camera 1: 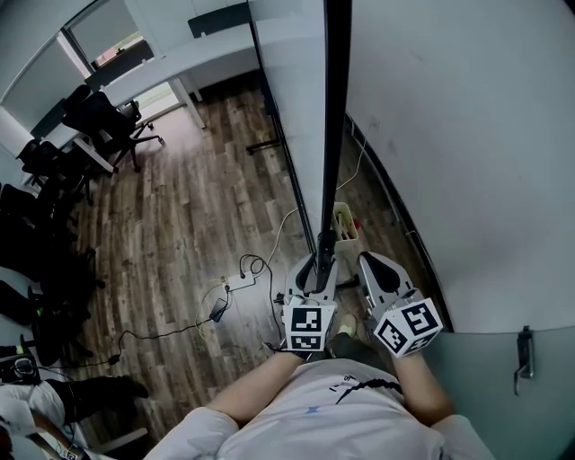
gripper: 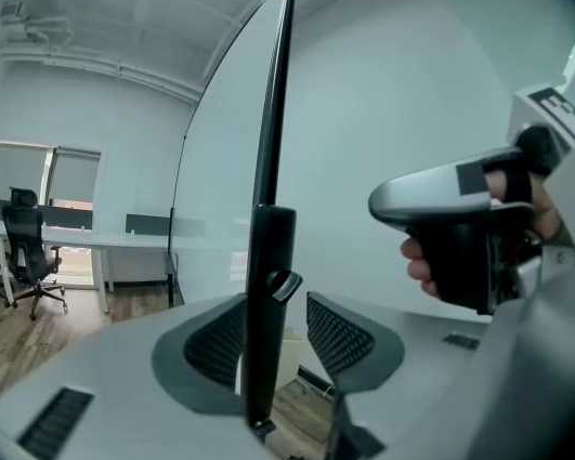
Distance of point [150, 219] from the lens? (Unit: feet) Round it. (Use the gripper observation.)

6 feet.

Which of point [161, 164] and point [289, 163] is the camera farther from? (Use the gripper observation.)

Point [161, 164].

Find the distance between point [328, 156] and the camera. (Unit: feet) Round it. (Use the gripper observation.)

3 feet.

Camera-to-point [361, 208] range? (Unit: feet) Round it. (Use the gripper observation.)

3 feet.

